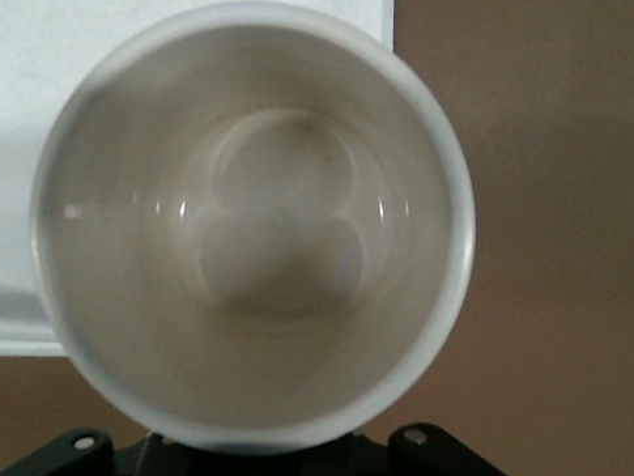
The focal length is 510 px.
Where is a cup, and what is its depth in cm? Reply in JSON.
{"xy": [254, 222], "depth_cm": 19.6}
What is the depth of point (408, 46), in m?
0.37
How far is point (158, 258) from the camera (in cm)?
17.7
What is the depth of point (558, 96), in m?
0.37
